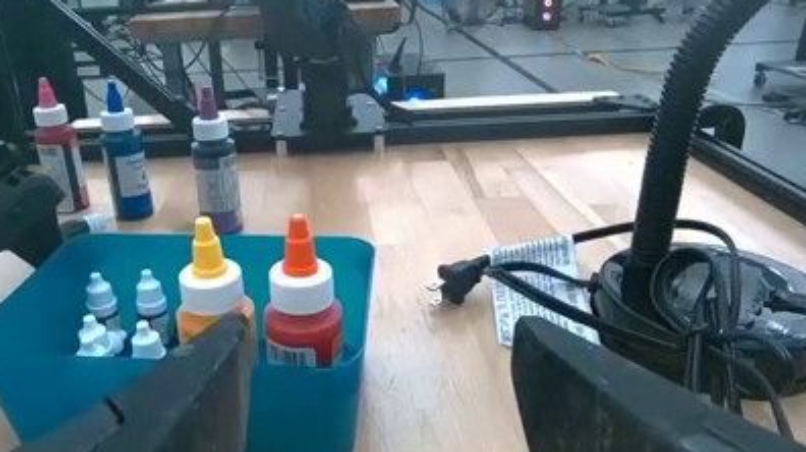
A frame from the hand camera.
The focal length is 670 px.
Measured against the red-capped bottle at x=302, y=314, the teal tray at x=43, y=383 falls to the left in the image.
The translation of the teal tray at x=43, y=383 that puts it where the orange-capped bottle at x=210, y=284 is, in camera coordinates, is 7 centimetres right, 4 centimetres up and 1 centimetre back.
The side of the image the red-capped bottle at x=302, y=314 must move toward to reach the cap at x=147, y=334 is the left.
In image terms, the vertical direction the teal tray at x=43, y=383 must move to reach the red-capped bottle at x=302, y=314 is up.
